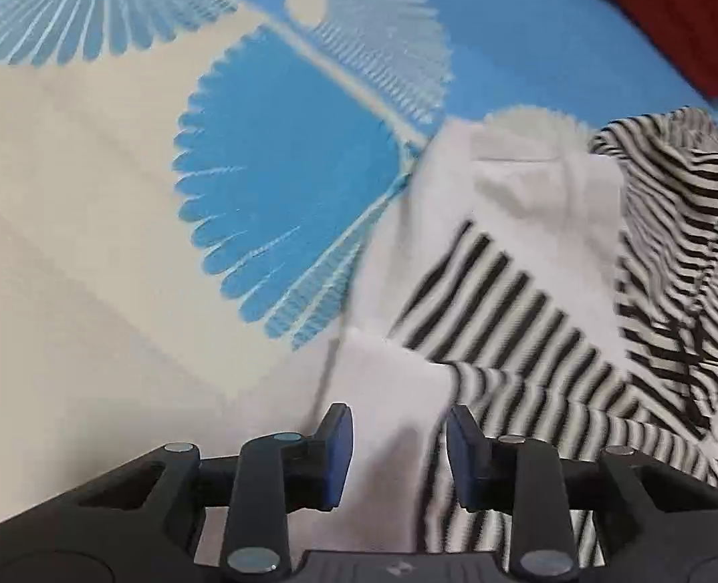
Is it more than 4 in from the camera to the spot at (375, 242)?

yes

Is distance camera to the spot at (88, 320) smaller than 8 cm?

no

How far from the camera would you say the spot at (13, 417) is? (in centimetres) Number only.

17.5

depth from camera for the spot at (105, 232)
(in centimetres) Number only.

21.7

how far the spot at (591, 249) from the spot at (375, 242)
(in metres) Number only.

0.163

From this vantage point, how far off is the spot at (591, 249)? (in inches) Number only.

12.4

